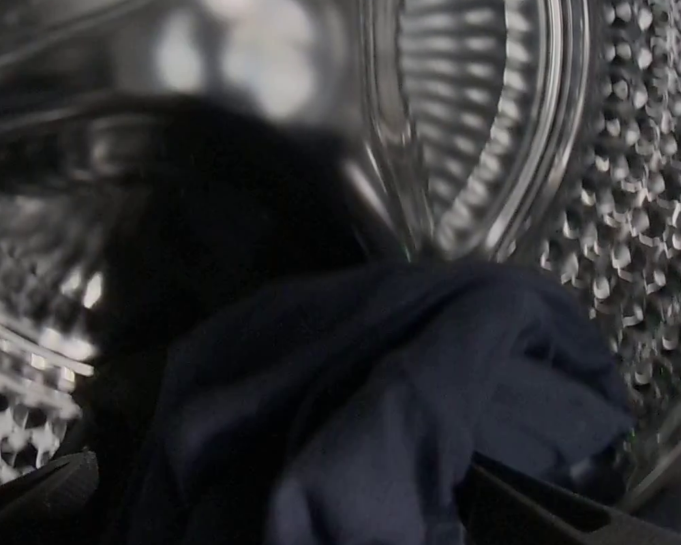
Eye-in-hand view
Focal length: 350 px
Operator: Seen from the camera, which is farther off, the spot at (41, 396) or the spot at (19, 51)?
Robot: The spot at (41, 396).
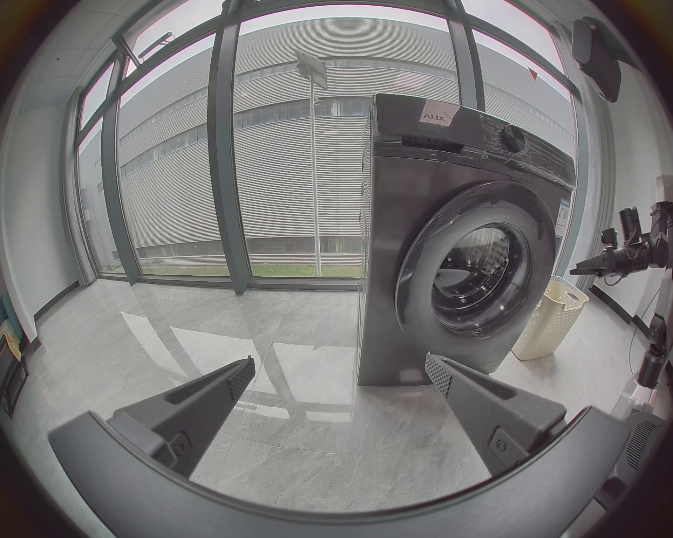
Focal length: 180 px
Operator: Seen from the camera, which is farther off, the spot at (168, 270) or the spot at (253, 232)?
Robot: The spot at (168, 270).
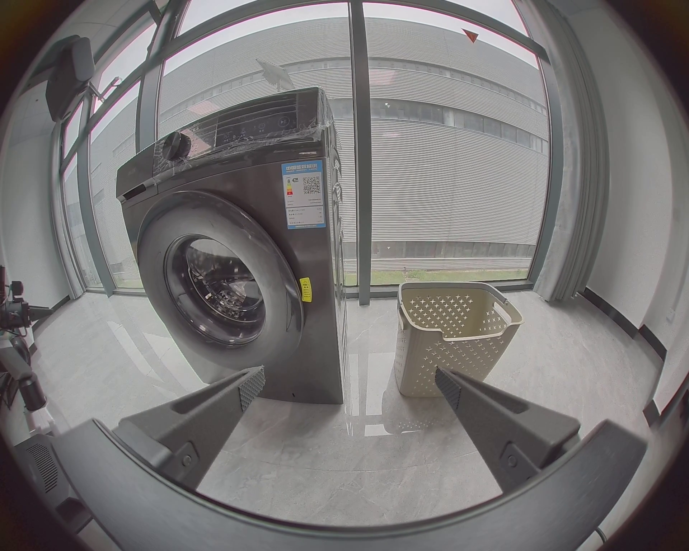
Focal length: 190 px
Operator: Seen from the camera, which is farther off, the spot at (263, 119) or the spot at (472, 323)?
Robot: The spot at (472, 323).
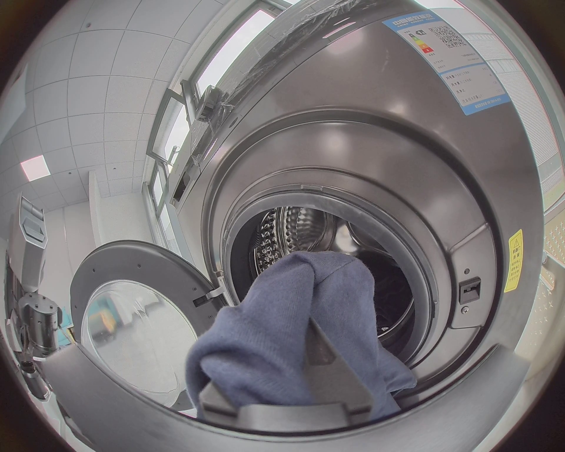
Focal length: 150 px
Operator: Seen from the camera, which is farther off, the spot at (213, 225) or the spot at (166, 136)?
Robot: The spot at (166, 136).
